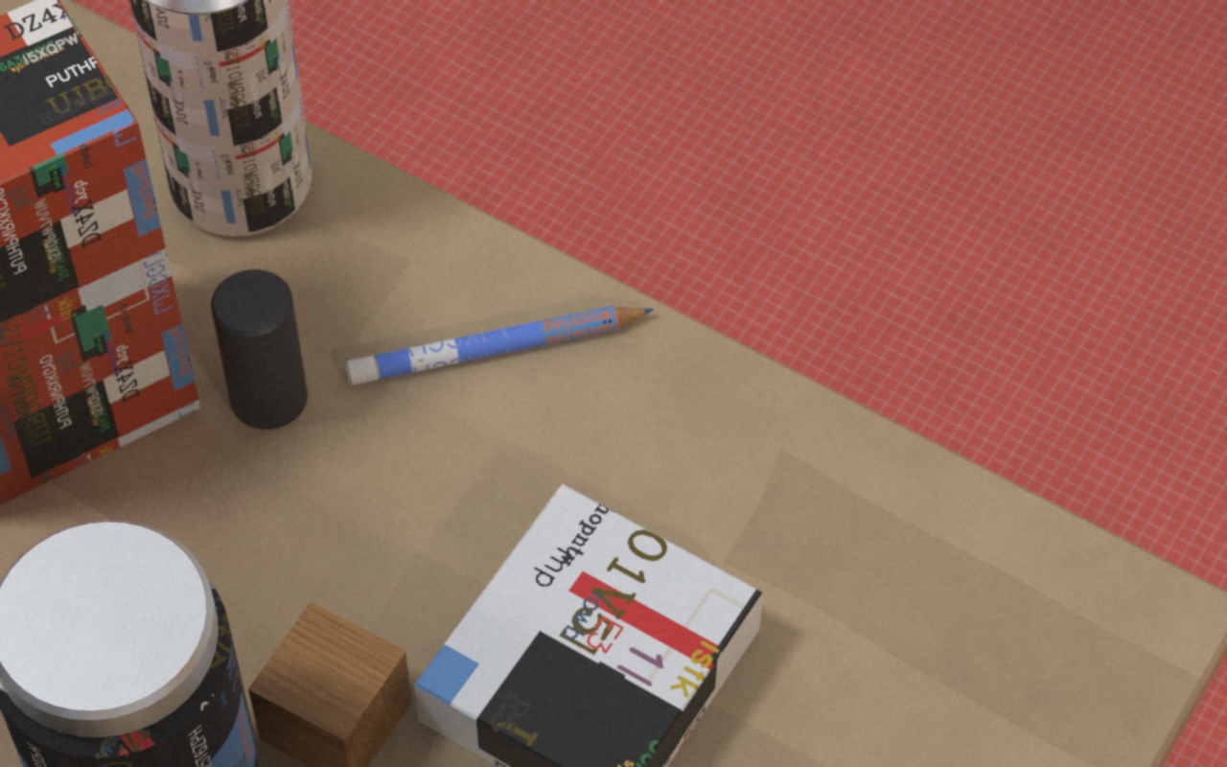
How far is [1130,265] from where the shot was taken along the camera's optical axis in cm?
210.4

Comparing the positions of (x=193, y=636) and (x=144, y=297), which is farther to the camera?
(x=144, y=297)

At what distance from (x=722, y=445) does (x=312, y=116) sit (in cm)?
121.8

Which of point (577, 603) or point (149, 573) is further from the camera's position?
point (577, 603)

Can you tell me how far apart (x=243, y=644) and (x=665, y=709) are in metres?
0.15

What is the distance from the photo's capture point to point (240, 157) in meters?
1.01

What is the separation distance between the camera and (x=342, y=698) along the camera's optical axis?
914 millimetres

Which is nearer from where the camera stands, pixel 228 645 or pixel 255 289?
pixel 228 645

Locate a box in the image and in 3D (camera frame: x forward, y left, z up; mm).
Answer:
[589,646], at (934, 8, -86)

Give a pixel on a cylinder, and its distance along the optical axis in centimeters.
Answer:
(260, 348), 96.7 centimeters

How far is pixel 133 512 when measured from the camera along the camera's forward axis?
99.3 centimetres

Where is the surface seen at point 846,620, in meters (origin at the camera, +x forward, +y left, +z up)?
(0.971, -0.079, -0.080)

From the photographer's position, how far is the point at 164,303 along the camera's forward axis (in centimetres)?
95.6

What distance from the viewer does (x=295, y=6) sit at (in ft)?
7.33

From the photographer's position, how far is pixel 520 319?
103.8 cm

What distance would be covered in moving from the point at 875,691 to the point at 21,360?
303 millimetres

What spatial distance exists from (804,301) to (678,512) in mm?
1102

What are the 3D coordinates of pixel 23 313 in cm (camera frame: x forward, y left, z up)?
(91.9, 18.9, 2.3)

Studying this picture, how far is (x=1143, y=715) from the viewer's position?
0.95m
